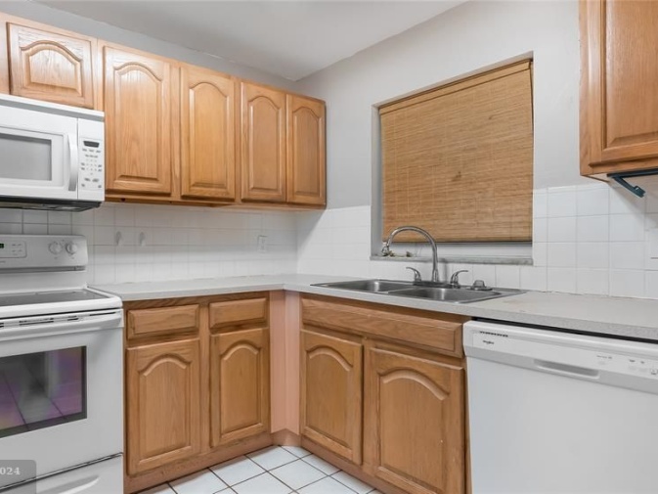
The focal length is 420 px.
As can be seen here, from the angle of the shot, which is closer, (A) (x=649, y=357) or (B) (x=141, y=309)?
(A) (x=649, y=357)

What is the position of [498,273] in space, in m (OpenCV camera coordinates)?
(0.77, 0.12, 2.07)

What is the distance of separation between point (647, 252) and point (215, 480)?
199 centimetres

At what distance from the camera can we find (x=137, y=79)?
6.41ft

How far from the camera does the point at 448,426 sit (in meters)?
1.59

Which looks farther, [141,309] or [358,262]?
[358,262]

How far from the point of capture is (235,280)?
2.47 metres

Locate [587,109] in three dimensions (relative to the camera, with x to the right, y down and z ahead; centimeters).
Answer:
(83, -45, 149)

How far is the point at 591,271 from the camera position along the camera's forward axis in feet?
5.89

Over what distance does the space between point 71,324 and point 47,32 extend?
1249 mm

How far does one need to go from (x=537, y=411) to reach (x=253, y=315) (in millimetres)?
1298

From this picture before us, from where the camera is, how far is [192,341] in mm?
1925

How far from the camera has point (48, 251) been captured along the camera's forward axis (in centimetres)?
187

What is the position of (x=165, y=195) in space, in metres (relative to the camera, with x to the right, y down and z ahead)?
(-0.83, -0.26, 2.07)

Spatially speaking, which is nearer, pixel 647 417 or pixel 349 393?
pixel 647 417

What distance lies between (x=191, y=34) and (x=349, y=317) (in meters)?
1.79

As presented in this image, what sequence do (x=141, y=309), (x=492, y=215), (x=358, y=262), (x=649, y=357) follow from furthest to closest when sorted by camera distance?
(x=358, y=262) → (x=492, y=215) → (x=141, y=309) → (x=649, y=357)

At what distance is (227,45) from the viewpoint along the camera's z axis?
2.47 meters

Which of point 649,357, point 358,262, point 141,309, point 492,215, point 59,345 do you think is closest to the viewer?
point 649,357

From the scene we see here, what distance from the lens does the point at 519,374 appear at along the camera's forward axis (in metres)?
1.40

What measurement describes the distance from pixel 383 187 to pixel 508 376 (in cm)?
147

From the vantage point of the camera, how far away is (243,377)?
213cm

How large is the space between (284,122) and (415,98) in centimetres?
77
